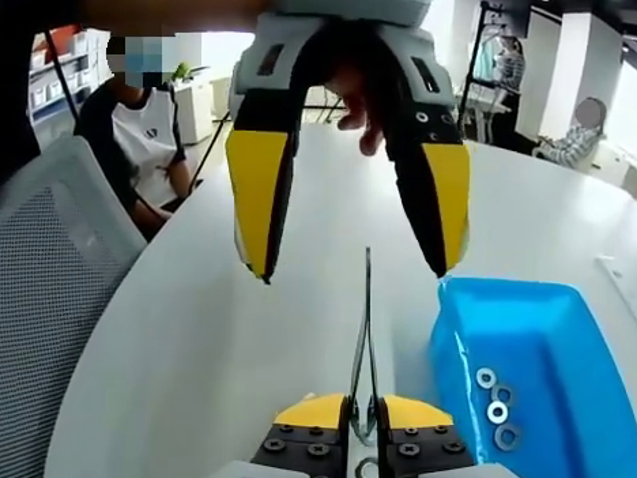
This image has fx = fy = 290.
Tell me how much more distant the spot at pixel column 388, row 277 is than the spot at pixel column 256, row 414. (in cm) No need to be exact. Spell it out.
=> nine centimetres
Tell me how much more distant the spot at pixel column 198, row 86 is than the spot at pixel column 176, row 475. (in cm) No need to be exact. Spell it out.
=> two hundred sixty-one centimetres
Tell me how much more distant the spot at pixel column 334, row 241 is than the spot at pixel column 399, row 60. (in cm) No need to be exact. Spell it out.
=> eighteen centimetres
